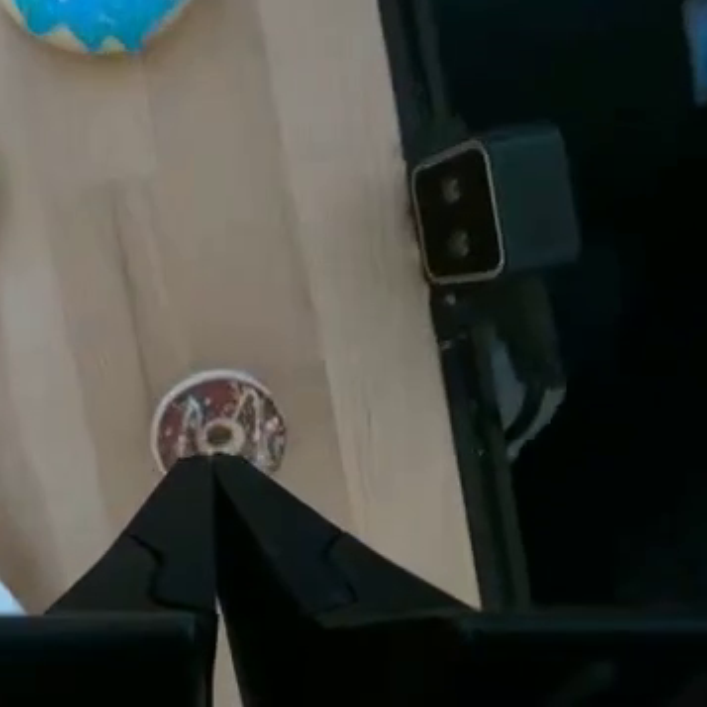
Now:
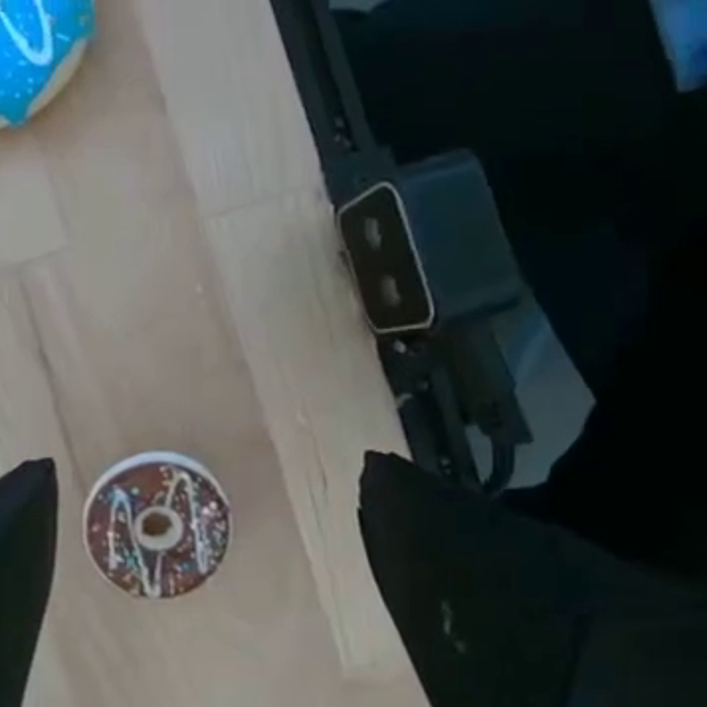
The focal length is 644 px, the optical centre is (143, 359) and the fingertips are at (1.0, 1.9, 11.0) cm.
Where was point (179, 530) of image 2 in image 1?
[240, 441]
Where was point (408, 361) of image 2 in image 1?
[455, 312]
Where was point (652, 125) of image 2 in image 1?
[672, 124]
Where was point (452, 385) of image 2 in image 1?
[496, 333]
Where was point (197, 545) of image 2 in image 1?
[257, 454]
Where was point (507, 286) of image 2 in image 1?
[568, 247]
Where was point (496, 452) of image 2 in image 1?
[526, 397]
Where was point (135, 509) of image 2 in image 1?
[205, 418]
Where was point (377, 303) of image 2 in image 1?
[442, 255]
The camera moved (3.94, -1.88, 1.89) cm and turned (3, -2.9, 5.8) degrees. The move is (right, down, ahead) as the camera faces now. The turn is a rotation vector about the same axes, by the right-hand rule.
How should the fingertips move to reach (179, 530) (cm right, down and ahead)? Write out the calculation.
Match in image 1: (240, 441)
Lens distortion: small
Corrected for the turn = (240, 441) rotated by (-3, 2.9, -5.8) degrees = (284, 464)
Parallax in x = 284 - 179 = 105 px
Pixels from centre = 284 - 143 = 141 px
Depth = (focal length · move right - pixels from centre · move ahead) / parallax = (644 · 3.94 - 141 · 1.89) / 105 = (2537.36 - 266.49) / 105 = 2270.87 / 105 = 21.6 cm
Right of the camera = (x - centre x) · depth / focal length = (179 - 143) · 21.6 / 644 = 1.2 cm
Down from the camera = (y - centre y) · depth / focal length = (530 - 359) · 21.6 / 644 = 5.7 cm
From the fingertips = (right, down, depth) - fingertips = (1.2, 5.7, 21.6) - (1.0, 1.9, 11.0) = (0.2, 3.8, 10.6) cm
Between the fingers? no
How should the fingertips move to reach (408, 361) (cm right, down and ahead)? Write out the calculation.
Match in image 1: (455, 312)
Lens distortion: small
Corrected for the turn = (455, 312) rotated by (-3, 2.9, -5.8) degrees = (490, 311)
Parallax in x = 490 - 408 = 82 px
Pixels from centre = 490 - 143 = 347 px
Depth = (focal length · move right - pixels from centre · move ahead) / parallax = (644 · 3.94 - 347 · 1.89) / 82 = (2537.36 - 655.83) / 82 = 1881.53 / 82 = 22.9 cm
Right of the camera = (x - centre x) · depth / focal length = (408 - 143) · 22.9 / 644 = 9.4 cm
Down from the camera = (y - centre y) · depth / focal length = (361 - 359) · 22.9 / 644 = 0.1 cm
From the fingertips = (right, down, depth) - fingertips = (9.4, 0.1, 22.9) - (1.0, 1.9, 11.0) = (8.4, -1.8, 11.9) cm
Between the fingers? no
